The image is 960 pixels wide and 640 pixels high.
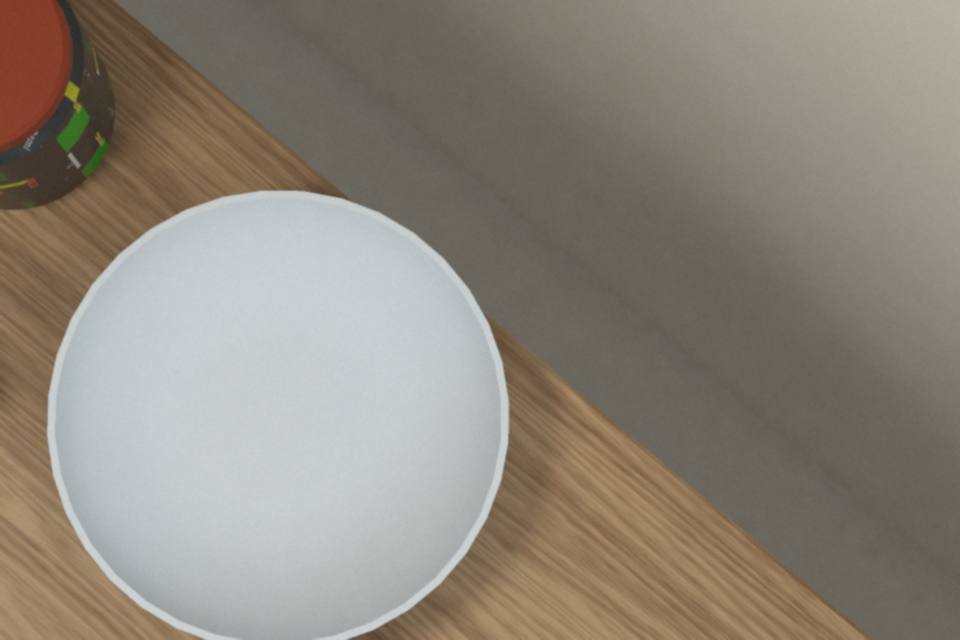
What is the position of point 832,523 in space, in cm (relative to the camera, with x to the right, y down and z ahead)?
(26.5, 15.3, 191.3)

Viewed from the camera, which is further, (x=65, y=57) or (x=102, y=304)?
(x=102, y=304)

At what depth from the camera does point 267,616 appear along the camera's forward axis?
1.045 m

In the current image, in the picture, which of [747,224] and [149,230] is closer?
[149,230]

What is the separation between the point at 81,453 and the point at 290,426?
0.089 meters

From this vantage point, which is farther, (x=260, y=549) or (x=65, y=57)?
(x=260, y=549)

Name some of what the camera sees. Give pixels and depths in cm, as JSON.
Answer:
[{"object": "bowl", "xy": [278, 419], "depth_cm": 107.6}]

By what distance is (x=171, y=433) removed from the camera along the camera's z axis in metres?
1.073

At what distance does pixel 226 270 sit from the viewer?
1070 mm

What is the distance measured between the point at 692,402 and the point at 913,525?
19.6 cm

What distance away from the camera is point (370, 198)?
6.331 ft

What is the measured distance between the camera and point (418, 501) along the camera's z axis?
1.065 m

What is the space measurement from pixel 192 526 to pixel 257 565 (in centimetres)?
3.2

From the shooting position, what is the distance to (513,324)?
75.69 inches

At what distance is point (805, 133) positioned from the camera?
1.141 metres

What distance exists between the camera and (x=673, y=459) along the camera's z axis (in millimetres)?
1915

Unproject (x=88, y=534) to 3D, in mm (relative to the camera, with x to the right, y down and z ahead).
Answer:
(-158, 87, 1028)

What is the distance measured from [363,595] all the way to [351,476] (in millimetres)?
55
